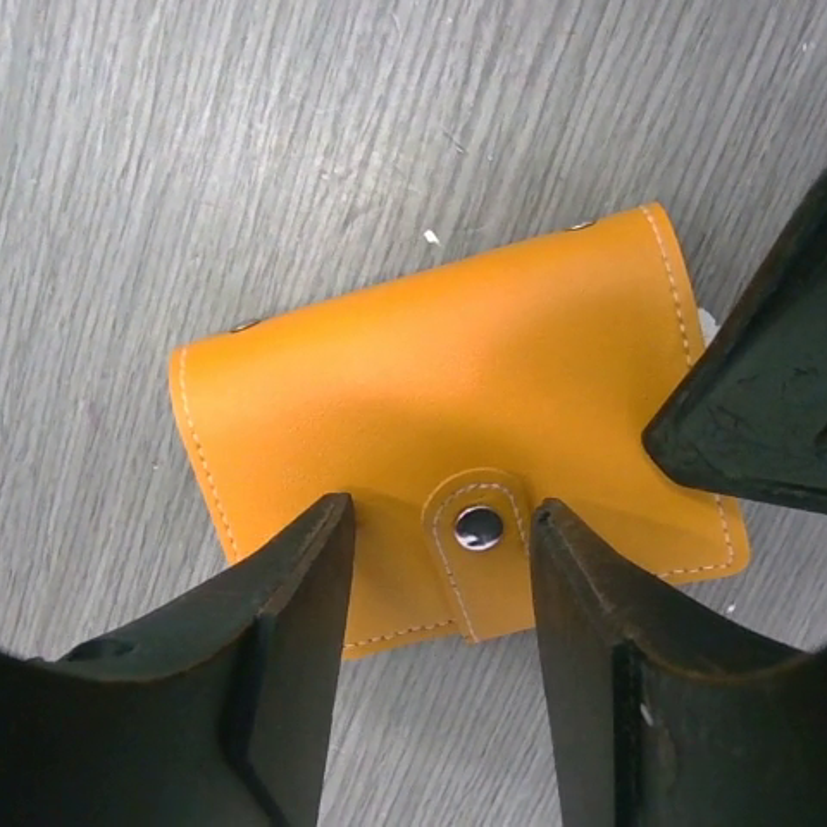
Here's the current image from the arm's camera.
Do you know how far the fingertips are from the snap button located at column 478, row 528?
0.9 centimetres.
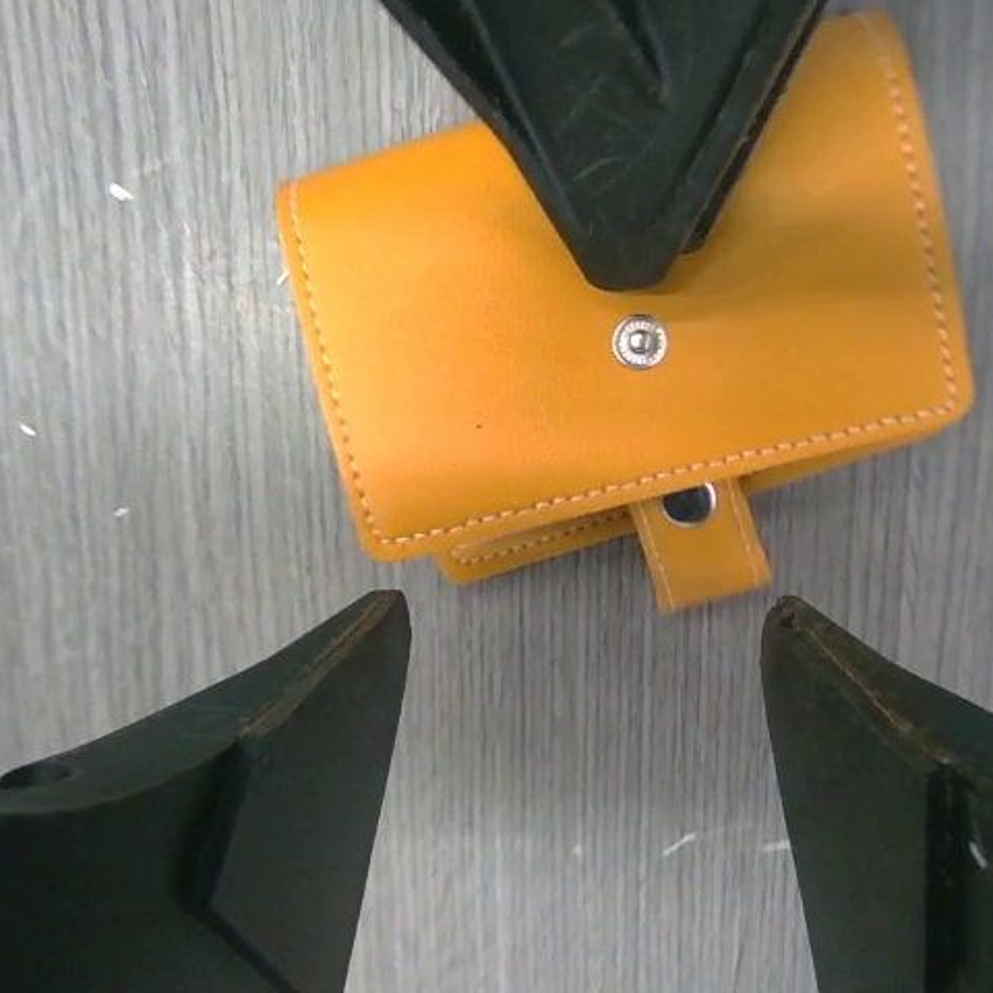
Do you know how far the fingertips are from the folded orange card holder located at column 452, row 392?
4.2 centimetres.
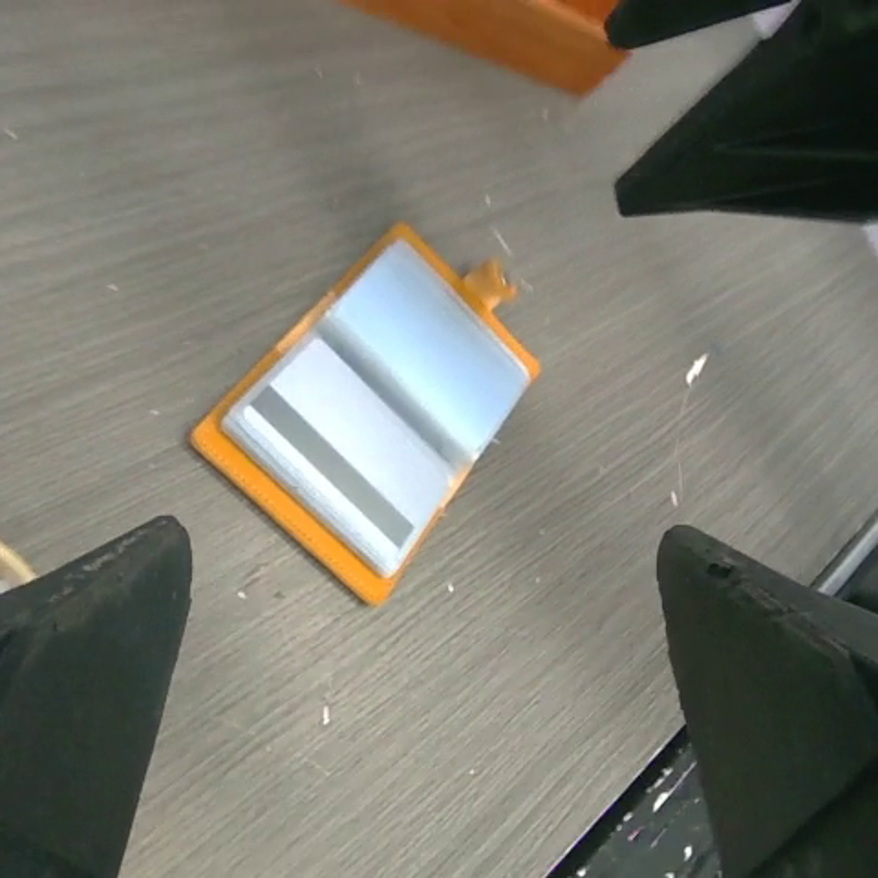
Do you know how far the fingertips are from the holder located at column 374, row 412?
19.8 centimetres.
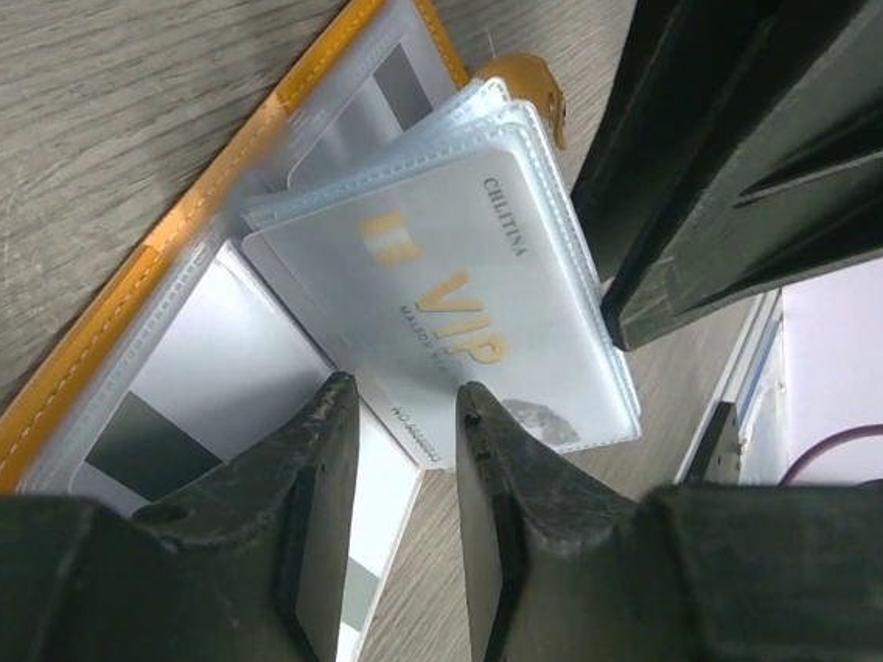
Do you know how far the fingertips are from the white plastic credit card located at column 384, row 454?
2.6 centimetres.
